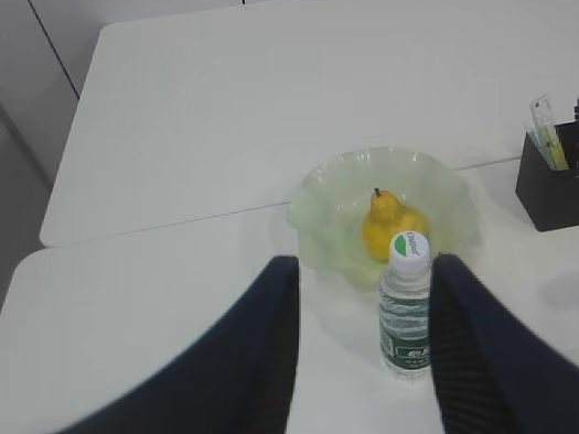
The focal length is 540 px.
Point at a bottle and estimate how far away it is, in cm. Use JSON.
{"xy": [405, 282], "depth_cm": 43.5}
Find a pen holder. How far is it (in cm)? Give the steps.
Location: (559, 199)
Edge pixels: (554, 228), (575, 124)
Span in pixels = sqrt((575 - 554)^2 + (228 - 124)^2) = 106 px
Actual span: about 12.5 cm
Depth = focal length * actual span / span in pixels = 540 * 12.5 / 106 = 63.7 cm
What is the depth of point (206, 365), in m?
0.076
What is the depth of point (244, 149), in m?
0.807
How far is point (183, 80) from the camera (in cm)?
95.5
